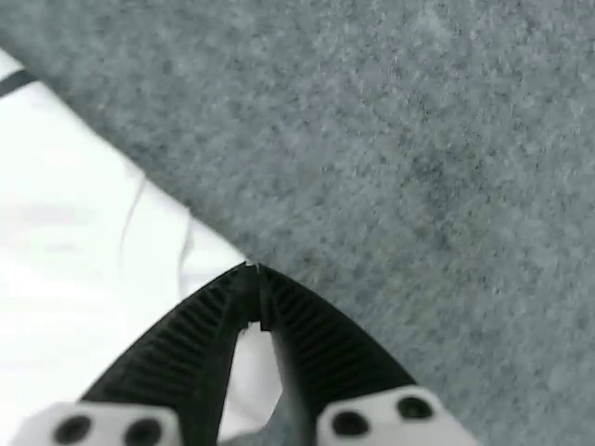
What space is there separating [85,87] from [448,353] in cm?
18.3

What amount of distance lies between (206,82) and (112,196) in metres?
0.050

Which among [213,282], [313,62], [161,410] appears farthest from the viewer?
[313,62]

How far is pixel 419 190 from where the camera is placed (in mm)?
175

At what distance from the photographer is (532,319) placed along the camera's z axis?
0.669 feet

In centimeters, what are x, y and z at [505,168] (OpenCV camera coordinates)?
(9.3, -2.1, 18.4)

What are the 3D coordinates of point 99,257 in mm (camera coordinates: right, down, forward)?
(-61, 13, 135)

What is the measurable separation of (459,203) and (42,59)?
164 millimetres

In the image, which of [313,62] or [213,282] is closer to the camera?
[213,282]

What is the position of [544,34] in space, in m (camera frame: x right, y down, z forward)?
(0.105, -0.076, 0.175)

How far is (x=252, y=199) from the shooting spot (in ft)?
0.514

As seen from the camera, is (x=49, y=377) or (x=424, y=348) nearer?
(x=49, y=377)

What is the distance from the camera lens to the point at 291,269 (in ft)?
0.545

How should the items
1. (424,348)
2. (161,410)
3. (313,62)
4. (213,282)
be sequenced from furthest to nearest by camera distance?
(424,348) > (313,62) > (213,282) > (161,410)

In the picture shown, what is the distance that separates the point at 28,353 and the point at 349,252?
0.392ft

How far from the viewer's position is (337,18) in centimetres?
15.2

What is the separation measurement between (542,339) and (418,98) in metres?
0.136

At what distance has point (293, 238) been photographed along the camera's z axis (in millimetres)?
164

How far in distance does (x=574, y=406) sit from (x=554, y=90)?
0.164 meters

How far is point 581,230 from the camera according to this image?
0.662 feet

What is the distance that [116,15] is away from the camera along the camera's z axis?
135mm

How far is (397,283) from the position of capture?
0.180 metres
